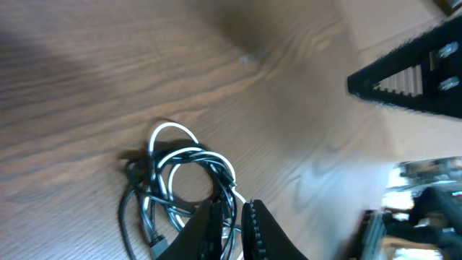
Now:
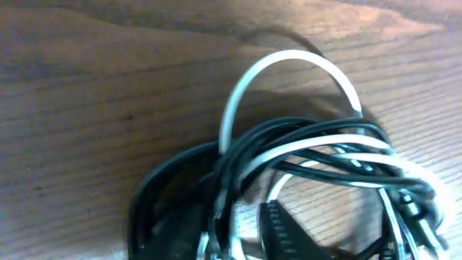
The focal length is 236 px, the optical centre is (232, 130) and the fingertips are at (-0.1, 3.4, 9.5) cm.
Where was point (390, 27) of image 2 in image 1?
[187, 117]
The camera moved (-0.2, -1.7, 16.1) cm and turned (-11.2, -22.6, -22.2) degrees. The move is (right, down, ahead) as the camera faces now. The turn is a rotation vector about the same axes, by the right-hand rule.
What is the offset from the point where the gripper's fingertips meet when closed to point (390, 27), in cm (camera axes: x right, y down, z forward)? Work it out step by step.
In image 1: (187, 117)
Lens distortion: small
With the camera's turn undone = (187, 117) rotated by (11.2, 22.6, 22.2) degrees = (297, 71)
Parallax in x = 297 - 390 = -93 px
Pixels from centre = 297 - 232 = 65 px
Depth = (focal length * move right - pixels from centre * move ahead) / parallax = (236 * (-0.2) - 65 * 16.1) / (-93) = (-47.2 - 1046.5) / (-93) = -1093.7 / (-93) = 11.8 cm
Right of the camera = (x - centre x) * depth / focal length = (390 - 232) * 11.8 / 236 = 7.9 cm
Down from the camera = (y - centre y) * depth / focal length = (27 - 130) * 11.8 / 236 = -5.2 cm
From the fingertips = (right, down, depth) - fingertips = (7.9, -5.2, 11.8) - (-0.1, 3.4, 9.5) = (8.0, -8.6, 2.3) cm
Would the fingertips close on that exact spot? no
